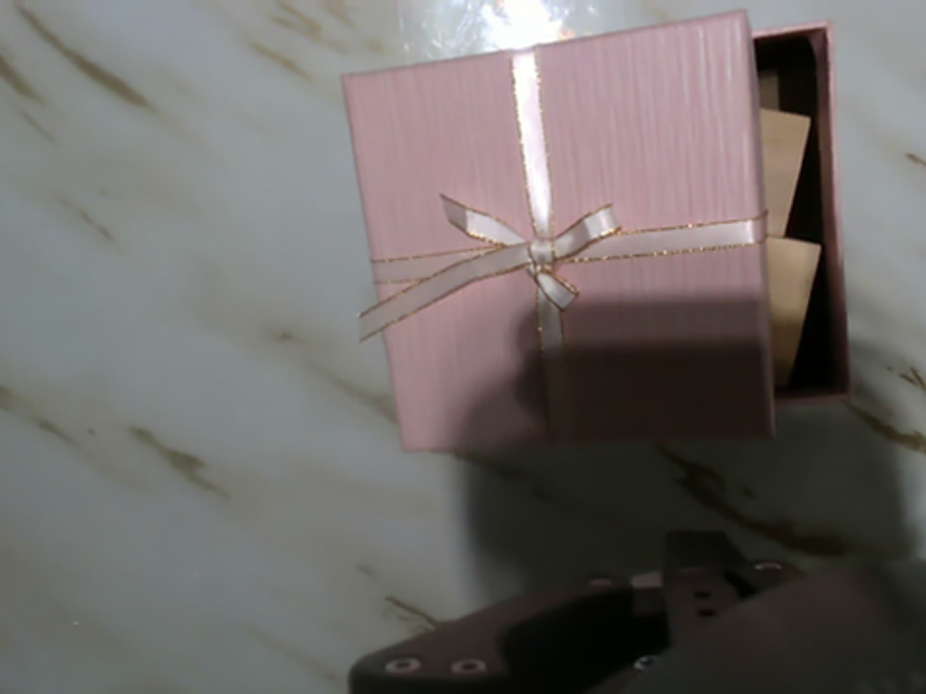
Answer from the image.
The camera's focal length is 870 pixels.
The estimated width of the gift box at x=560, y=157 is 0.15 m.
